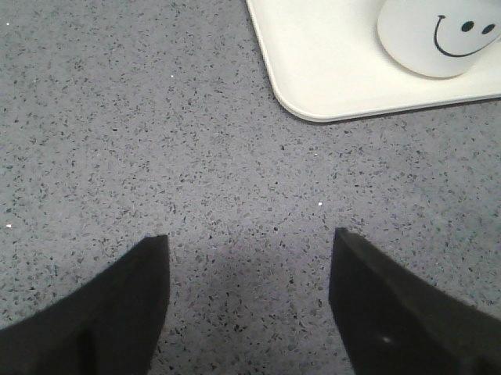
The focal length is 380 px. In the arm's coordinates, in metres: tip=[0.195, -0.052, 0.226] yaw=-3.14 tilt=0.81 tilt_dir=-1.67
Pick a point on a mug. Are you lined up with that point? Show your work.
Mug: pixel (437, 38)
Going straight down, the gripper lands at: (221, 316)
Offset right in the image ≈ 0.137 m
Offset up in the image ≈ 0.185 m
Image right, in the arm's axes = (cos(yaw), sin(yaw)) = (cos(-3.14), sin(-3.14)) = (-1.000, -0.002)
Image up, in the arm's axes = (-sin(yaw), cos(yaw)) = (0.002, -1.000)
Move = offset right × image right + offset up × image up = 0.137 × (-1.000, -0.002) + 0.185 × (0.002, -1.000) = (-0.137, -0.185) m
Target = tip + move = (0.195, -0.052) + (-0.137, -0.185) = (0.058, -0.237) m
Length of the move = √((-0.137)² + (-0.185)²) = 0.230 m
Lined up (within 0.02 m)? 0.230 ≥ 0.02, so no
